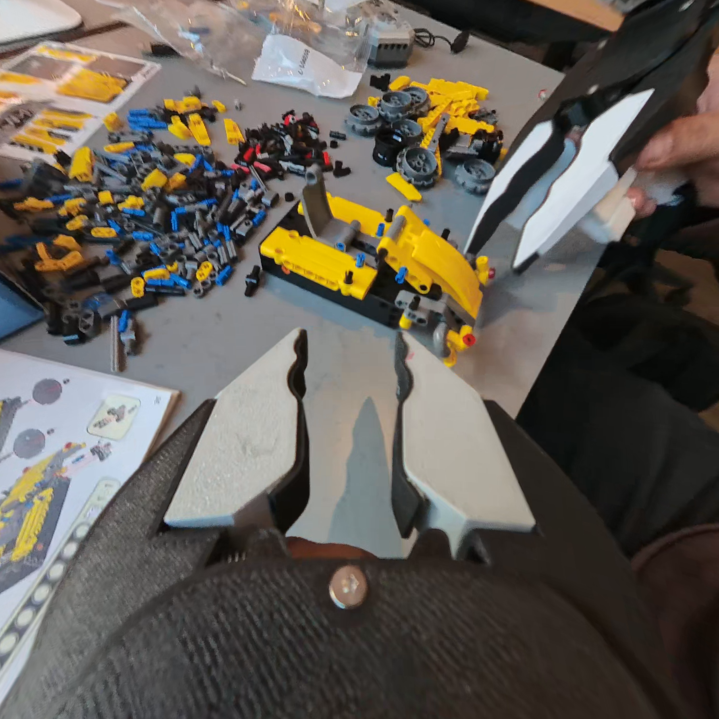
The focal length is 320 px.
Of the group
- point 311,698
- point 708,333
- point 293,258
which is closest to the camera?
point 311,698

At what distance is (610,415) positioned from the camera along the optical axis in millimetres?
310

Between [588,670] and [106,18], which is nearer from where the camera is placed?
[588,670]

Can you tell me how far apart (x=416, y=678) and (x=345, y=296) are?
0.192m

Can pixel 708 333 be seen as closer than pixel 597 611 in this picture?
No

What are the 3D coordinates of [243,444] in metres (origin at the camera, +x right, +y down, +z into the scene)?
(-0.029, 0.021, 0.078)

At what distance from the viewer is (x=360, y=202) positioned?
11.02 inches

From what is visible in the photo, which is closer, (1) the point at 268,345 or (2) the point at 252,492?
(2) the point at 252,492

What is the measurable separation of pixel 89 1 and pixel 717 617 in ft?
2.737

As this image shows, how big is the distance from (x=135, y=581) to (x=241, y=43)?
19.62 inches

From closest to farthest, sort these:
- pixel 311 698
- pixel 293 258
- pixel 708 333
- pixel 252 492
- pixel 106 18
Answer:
1. pixel 311 698
2. pixel 252 492
3. pixel 293 258
4. pixel 106 18
5. pixel 708 333

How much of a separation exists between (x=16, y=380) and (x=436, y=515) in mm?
234

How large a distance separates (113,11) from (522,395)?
0.639 m

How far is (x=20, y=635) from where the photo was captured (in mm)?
121

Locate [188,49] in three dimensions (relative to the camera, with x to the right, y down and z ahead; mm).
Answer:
(-165, -297, 305)

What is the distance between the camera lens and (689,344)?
0.586m

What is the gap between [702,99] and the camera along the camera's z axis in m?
0.195

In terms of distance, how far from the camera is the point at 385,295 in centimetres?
20.0

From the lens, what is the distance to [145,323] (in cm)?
20.1

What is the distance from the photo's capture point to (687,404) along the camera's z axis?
64.3 centimetres

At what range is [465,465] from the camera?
74 mm

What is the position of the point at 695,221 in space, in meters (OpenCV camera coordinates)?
(0.252, -0.104, 0.248)

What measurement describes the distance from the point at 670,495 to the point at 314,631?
36.4cm
